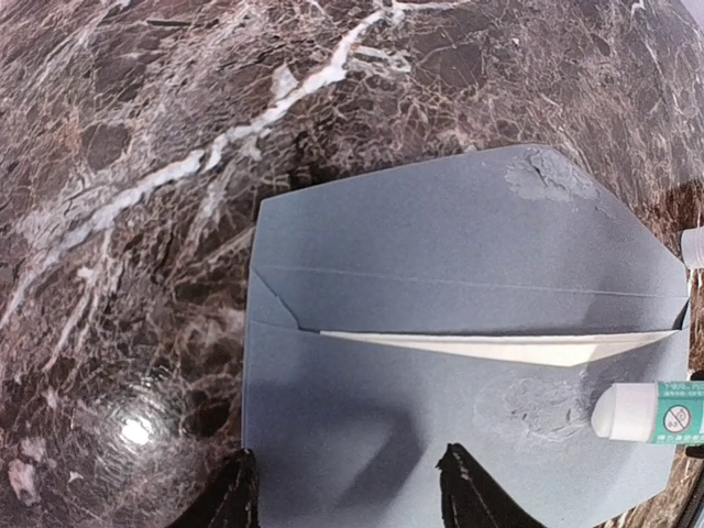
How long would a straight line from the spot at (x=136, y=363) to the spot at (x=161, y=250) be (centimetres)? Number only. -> 3.3
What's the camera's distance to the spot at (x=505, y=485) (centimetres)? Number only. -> 11.1
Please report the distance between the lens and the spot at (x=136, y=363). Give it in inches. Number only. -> 3.6
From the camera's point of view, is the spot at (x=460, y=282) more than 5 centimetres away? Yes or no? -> Yes
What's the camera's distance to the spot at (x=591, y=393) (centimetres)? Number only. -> 11.9
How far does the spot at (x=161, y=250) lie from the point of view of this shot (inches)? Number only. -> 3.8
